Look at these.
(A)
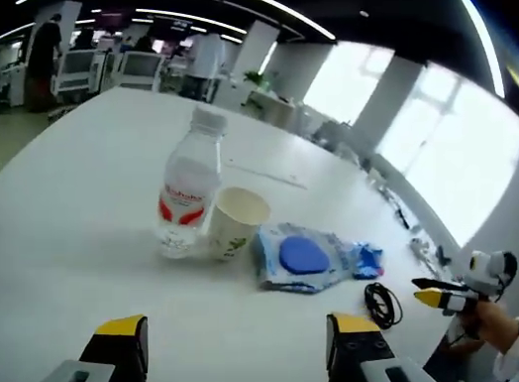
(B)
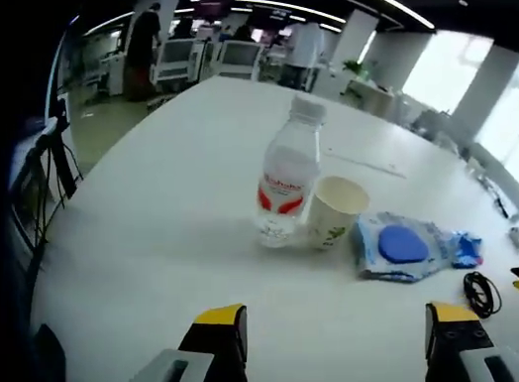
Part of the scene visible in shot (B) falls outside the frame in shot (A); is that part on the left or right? Left.
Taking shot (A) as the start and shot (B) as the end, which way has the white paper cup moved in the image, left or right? Right.
